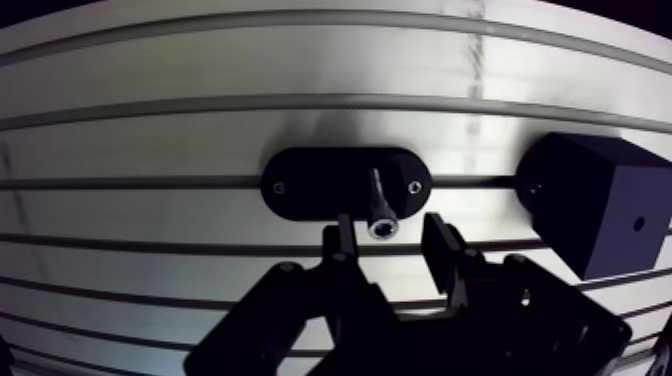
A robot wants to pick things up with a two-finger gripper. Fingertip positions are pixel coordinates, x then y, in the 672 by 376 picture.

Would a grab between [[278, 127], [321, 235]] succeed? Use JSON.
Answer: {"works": true}

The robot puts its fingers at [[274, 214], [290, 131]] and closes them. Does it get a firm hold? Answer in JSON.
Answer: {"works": false, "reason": "slips"}

